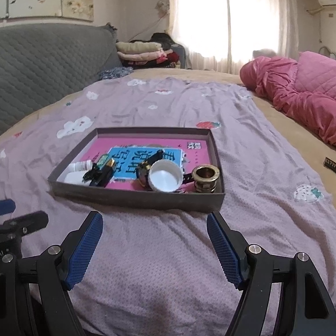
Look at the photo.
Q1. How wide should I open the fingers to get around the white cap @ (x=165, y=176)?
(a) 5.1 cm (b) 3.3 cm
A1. a

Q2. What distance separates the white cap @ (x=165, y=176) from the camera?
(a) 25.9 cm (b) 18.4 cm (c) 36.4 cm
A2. a

